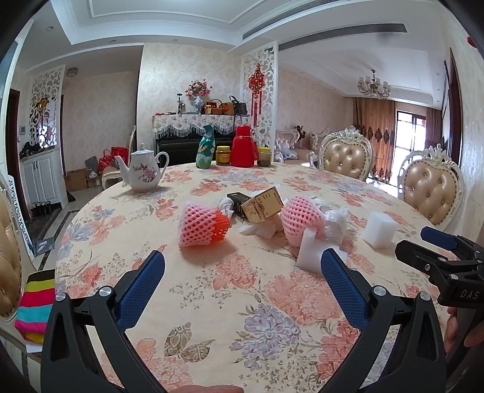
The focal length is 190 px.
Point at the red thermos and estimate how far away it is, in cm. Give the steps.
Position in the image: (243, 147)
Edges: (231, 144), (256, 147)
Apparent span = sqrt((256 - 231)**2 + (147 - 144)**2) = 25 px
Actual span ~ 14.2 cm
Depth = focal length * actual span / apparent span = 190 * 14.2 / 25 = 107.9 cm
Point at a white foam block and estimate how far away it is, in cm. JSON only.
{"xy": [380, 230], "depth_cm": 30.5}
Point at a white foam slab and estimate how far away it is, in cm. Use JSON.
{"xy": [310, 248], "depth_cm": 27.3}
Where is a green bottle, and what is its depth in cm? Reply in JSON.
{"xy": [206, 151], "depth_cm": 94.3}
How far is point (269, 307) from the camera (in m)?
0.21
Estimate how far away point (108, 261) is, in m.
0.26
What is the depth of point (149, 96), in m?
2.21
